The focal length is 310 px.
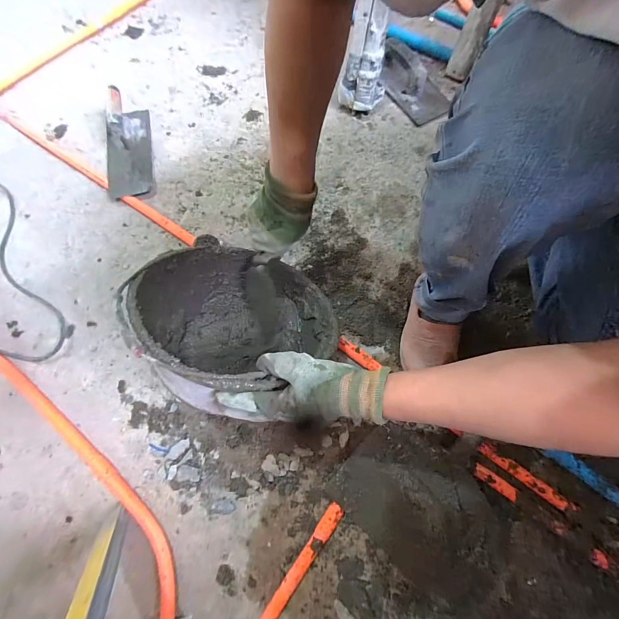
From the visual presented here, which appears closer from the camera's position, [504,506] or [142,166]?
[504,506]

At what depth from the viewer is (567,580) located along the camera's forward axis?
45.0 centimetres

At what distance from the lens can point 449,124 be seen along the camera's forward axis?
22.1 cm

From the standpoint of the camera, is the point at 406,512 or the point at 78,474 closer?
the point at 406,512

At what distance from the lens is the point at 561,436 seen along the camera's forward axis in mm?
240

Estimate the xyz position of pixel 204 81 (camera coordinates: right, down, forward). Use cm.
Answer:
(-27.9, -60.5, 82.1)

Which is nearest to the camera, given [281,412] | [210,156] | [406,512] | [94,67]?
[281,412]

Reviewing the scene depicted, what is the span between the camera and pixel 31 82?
0.835 meters

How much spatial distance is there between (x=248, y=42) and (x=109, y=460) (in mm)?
1080

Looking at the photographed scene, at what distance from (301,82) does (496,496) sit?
2.040ft

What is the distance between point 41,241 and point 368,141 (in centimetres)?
78.5

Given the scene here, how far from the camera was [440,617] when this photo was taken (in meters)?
0.444

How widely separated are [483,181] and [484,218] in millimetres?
32

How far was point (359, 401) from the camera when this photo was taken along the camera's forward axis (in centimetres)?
31.6

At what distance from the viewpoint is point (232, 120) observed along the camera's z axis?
0.785 metres

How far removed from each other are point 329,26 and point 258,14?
0.872 metres

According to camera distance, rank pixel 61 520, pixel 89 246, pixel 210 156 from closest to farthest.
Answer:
1. pixel 61 520
2. pixel 89 246
3. pixel 210 156

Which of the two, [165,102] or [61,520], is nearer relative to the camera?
[61,520]

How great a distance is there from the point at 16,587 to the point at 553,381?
2.614 ft

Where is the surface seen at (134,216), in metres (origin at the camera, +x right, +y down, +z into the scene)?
(-0.395, -0.211, 0.696)

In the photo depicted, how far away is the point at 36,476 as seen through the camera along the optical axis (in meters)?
0.539

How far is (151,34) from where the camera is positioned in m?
0.900

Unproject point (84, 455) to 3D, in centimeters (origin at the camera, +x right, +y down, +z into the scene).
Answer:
(-39.2, 25.4, 53.8)
